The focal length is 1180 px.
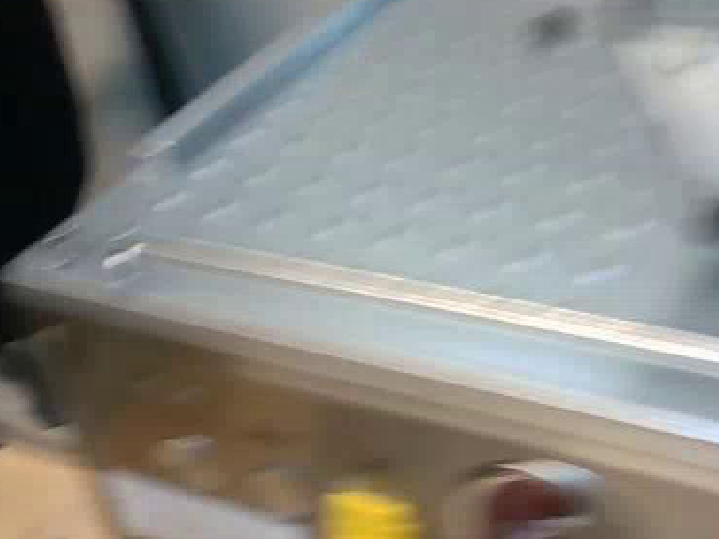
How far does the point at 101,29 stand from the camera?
1.318 m

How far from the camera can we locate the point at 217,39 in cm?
123.5

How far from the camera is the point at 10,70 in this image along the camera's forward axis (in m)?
1.172

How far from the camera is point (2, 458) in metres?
0.772

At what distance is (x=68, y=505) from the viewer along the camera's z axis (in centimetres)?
72.3

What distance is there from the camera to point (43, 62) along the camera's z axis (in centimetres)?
122.8

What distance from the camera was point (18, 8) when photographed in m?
1.166

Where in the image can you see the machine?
[528, 323]

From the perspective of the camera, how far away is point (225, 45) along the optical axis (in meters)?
1.233

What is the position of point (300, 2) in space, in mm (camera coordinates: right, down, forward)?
(-56, -253, 1153)
